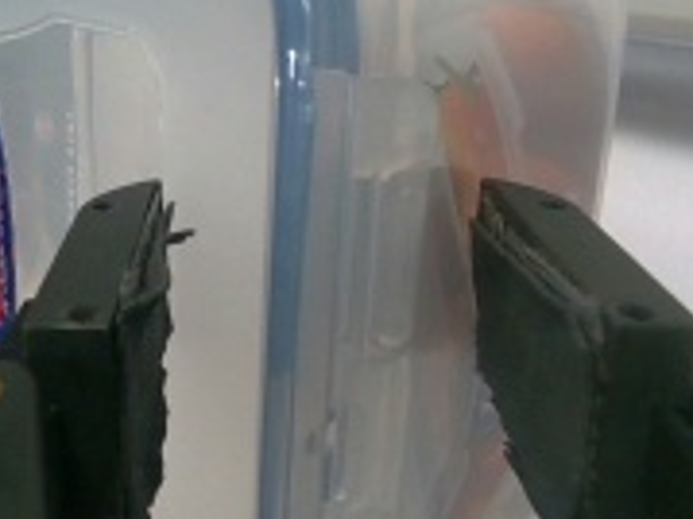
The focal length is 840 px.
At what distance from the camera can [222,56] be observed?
0.307 ft

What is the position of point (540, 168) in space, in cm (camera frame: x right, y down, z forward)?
(2.6, -1.3, 11.8)

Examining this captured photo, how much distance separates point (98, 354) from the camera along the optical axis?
69 millimetres

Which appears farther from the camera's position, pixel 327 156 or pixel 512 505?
pixel 512 505

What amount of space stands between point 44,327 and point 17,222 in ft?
0.413

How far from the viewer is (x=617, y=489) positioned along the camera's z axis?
7.8cm

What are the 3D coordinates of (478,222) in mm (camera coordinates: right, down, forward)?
(15, -4, 99)

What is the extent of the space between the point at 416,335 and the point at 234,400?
0.075 feet

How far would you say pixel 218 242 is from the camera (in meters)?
0.102

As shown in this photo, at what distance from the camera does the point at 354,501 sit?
9.8 centimetres

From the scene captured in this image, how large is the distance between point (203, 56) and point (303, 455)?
47mm

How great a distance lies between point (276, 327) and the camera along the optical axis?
0.293 ft

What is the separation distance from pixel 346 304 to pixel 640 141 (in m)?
0.224

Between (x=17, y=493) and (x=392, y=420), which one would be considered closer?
(x=17, y=493)

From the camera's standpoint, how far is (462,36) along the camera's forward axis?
0.094 metres

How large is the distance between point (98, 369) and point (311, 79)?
3.4 cm

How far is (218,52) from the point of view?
0.094m

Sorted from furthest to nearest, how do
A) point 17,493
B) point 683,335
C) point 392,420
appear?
point 392,420, point 683,335, point 17,493

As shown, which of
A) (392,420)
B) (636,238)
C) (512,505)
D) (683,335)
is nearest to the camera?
(683,335)

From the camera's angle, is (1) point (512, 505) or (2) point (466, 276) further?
(1) point (512, 505)

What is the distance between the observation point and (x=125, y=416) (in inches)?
2.85

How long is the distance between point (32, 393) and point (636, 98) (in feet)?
0.894

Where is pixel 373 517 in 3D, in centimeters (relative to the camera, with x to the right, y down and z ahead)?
(0.3, 3.0, 10.1)
